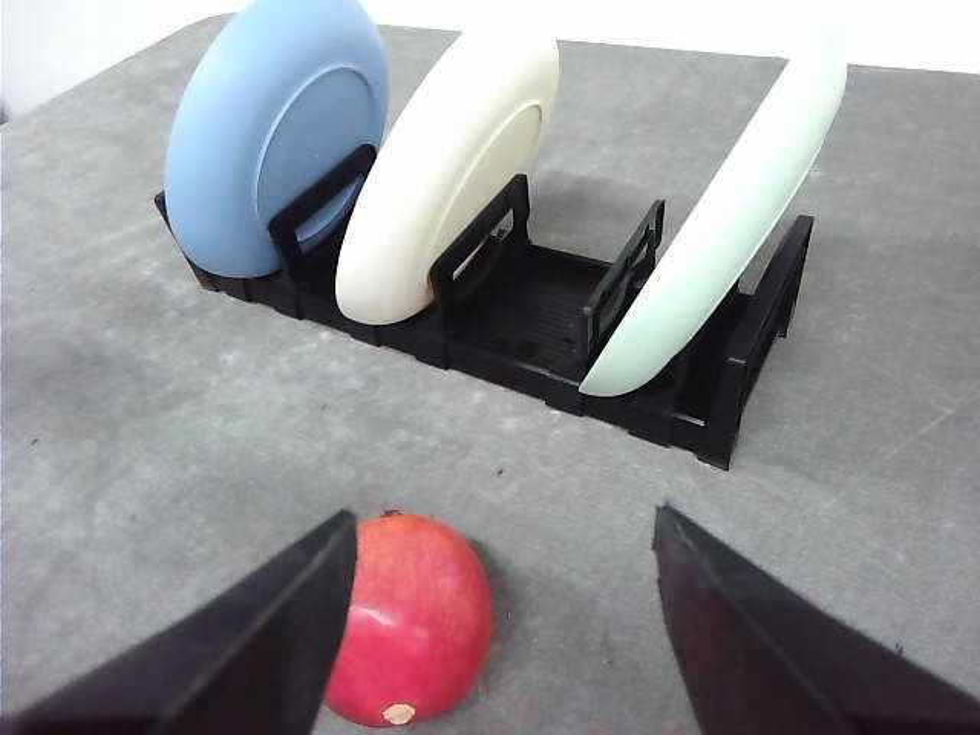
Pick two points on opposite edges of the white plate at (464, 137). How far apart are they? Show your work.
Actual size ≈ 17.0 cm
Edges: (347, 316), (534, 36)
Apparent size = √((534 − 347)² + (316 − 36)²) = 337 px
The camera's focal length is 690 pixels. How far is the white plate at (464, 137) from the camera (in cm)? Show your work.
Distance = focal length × actual size / apparent size = 690 × 17.0 / 337 = 34.8 cm
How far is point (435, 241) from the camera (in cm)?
35.9
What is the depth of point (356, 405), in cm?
41.6
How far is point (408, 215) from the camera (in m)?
0.324
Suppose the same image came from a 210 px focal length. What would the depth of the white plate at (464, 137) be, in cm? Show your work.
Distance = focal length × actual size / apparent size = 210 × 17.0 / 337 = 10.6 cm
